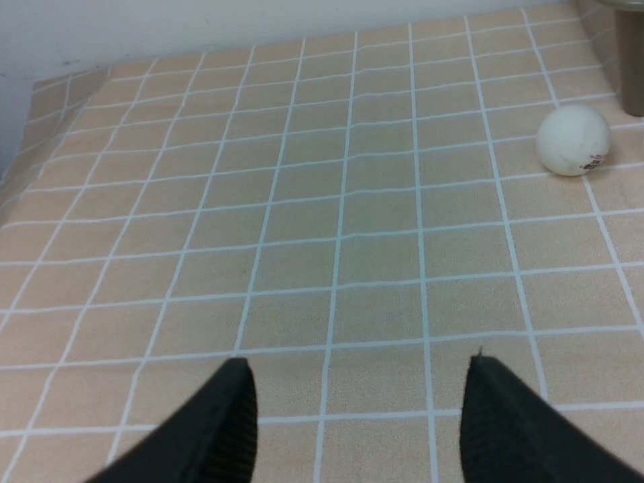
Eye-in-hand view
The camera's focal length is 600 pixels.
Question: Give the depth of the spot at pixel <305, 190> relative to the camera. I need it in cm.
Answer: roughly 39.2 cm

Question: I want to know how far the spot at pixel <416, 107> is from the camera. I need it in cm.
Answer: roughly 43.9 cm

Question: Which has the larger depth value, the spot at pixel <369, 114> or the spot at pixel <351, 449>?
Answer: the spot at pixel <369, 114>

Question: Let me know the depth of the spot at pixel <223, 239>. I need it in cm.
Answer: roughly 37.2 cm

